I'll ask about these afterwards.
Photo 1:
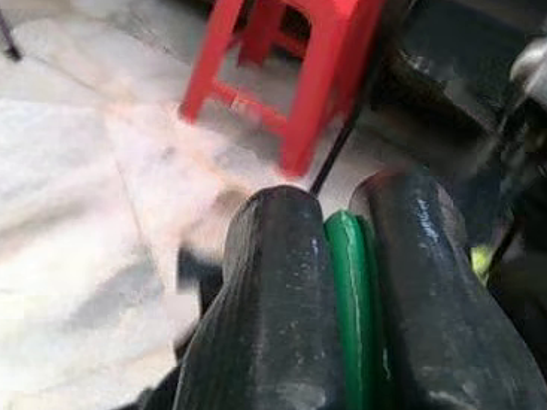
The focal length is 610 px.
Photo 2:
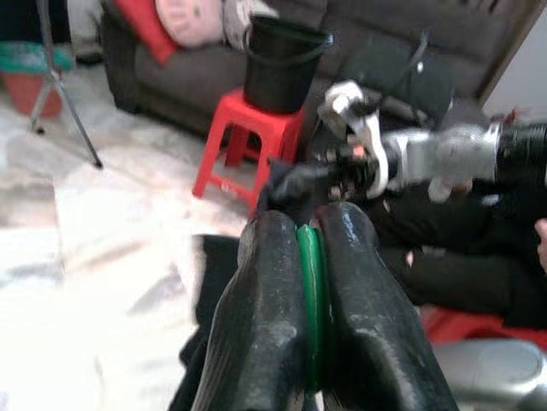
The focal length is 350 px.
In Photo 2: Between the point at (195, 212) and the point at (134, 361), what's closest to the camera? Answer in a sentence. Of the point at (195, 212) and the point at (134, 361), the one in front from the camera's view is the point at (134, 361).
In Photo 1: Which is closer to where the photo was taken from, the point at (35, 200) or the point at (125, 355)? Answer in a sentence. Measured from the camera, the closer of the point at (35, 200) and the point at (125, 355) is the point at (125, 355).
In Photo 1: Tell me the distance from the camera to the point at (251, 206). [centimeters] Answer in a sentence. Looking through the camera, the point at (251, 206) is about 9.0 centimetres away.
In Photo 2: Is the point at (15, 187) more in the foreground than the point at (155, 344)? No.
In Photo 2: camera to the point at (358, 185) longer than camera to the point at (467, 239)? No.
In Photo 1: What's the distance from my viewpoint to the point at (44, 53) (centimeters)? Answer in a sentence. Relative to the camera, the point at (44, 53) sits at a depth of 140.6 centimetres.
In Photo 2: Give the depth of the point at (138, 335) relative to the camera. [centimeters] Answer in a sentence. The z-distance from the camera to the point at (138, 335) is 92.0 centimetres.
